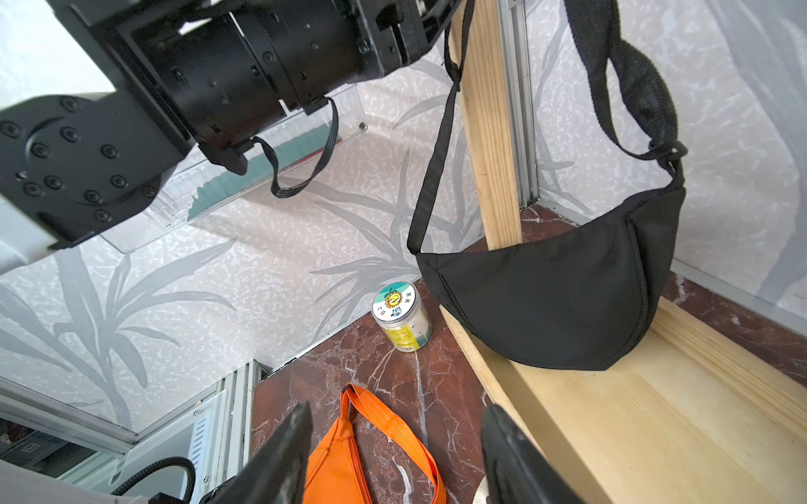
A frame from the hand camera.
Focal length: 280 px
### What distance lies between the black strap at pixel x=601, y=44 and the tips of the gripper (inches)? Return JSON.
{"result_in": 9.4}

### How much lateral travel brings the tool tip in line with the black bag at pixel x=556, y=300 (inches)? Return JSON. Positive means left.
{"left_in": -7.6}

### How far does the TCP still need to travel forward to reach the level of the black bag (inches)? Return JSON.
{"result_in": 8.6}

